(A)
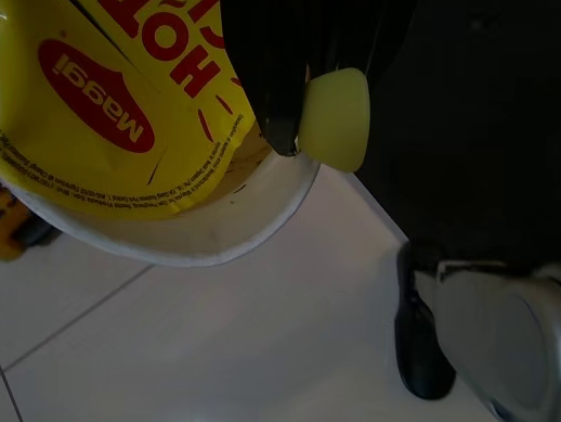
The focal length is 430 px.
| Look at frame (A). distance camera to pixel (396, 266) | 23.4 inches |
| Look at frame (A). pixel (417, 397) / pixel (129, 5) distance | 22.3 inches |
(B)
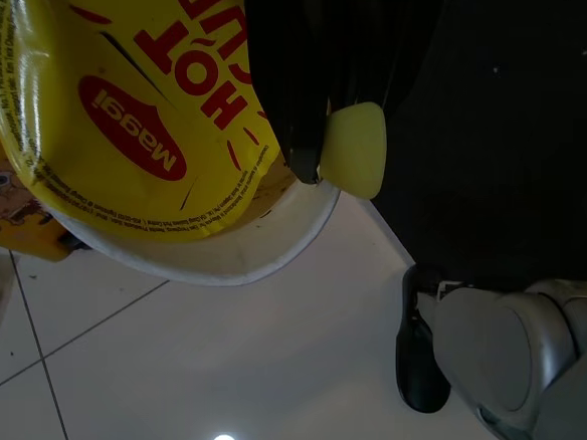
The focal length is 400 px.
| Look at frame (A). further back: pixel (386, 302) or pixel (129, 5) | pixel (386, 302) |
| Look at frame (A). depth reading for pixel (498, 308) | 10.8 inches |
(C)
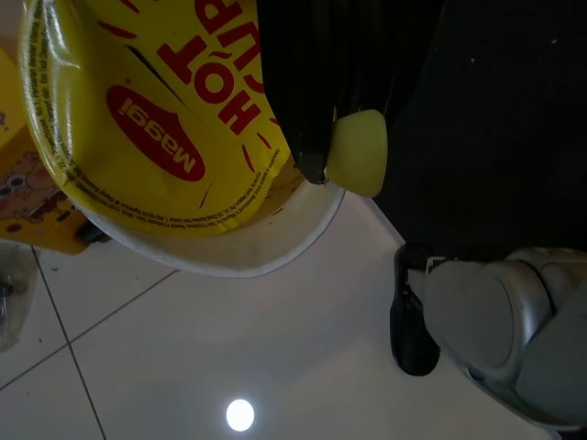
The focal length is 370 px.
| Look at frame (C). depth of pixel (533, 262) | 9.4 inches |
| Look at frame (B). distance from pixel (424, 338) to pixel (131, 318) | 17.3 inches |
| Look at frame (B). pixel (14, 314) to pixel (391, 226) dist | 24.6 inches |
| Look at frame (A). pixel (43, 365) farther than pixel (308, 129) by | 19.6 inches |
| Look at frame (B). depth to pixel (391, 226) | 24.5 inches |
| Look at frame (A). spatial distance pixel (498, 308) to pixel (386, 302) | 12.4 inches |
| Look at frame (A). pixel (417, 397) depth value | 21.6 inches |
